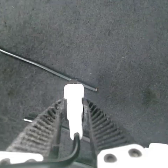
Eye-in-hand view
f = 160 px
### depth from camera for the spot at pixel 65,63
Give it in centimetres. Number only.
16.7

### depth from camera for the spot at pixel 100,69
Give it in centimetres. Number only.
17.0

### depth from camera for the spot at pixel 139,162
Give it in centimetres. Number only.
7.3

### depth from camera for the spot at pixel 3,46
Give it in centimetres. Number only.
16.2

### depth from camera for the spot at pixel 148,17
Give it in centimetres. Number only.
16.6

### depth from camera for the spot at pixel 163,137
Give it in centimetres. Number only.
18.3

